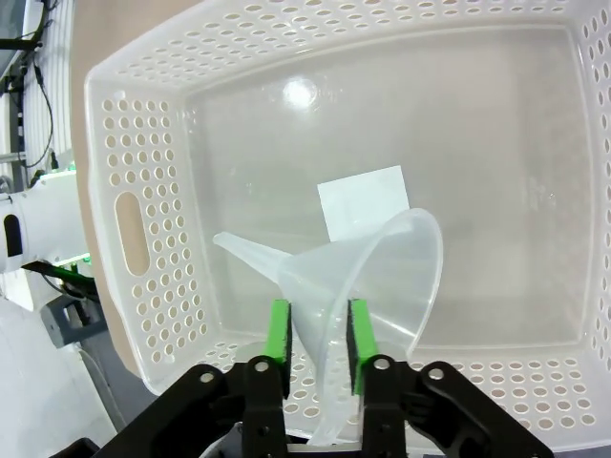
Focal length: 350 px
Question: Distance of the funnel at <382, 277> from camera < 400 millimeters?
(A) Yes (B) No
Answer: A

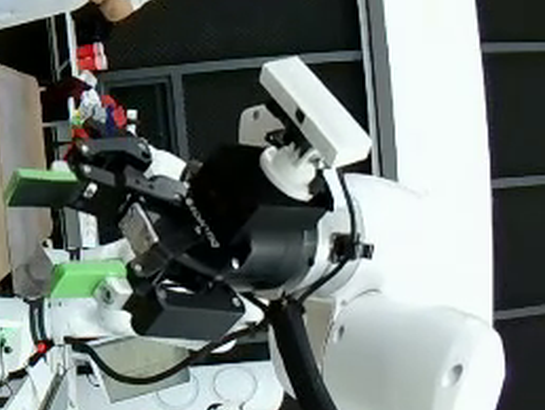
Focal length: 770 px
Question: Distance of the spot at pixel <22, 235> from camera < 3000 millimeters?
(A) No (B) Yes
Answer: B

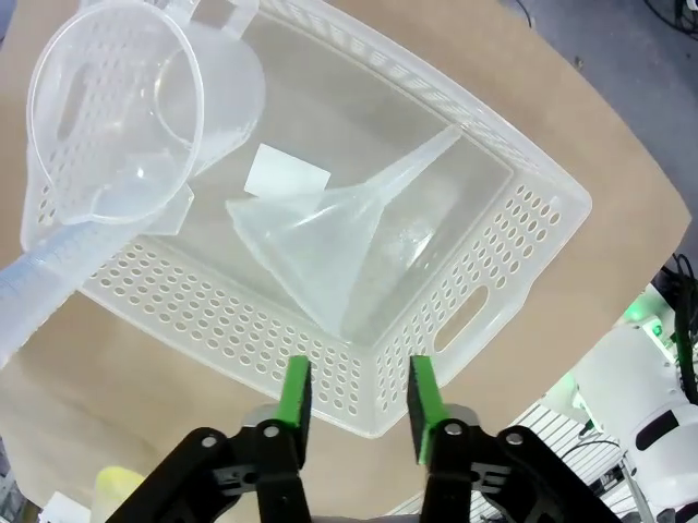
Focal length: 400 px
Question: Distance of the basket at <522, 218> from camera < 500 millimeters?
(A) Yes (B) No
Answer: A

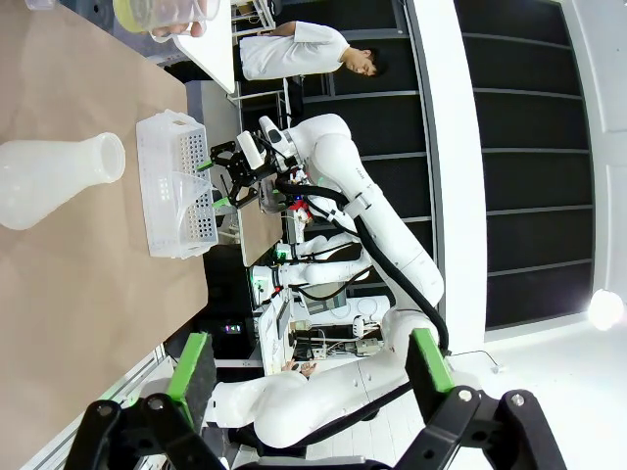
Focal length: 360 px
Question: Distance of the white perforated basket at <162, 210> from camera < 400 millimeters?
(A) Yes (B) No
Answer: B

